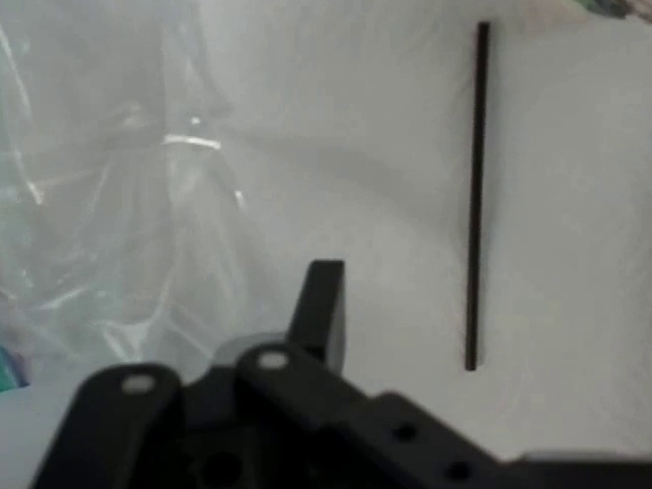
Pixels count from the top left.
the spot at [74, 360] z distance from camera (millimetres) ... 267
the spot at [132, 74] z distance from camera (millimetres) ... 243
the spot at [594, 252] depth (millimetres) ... 263
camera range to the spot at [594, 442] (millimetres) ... 282
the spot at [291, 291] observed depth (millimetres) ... 262
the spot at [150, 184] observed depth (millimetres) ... 252
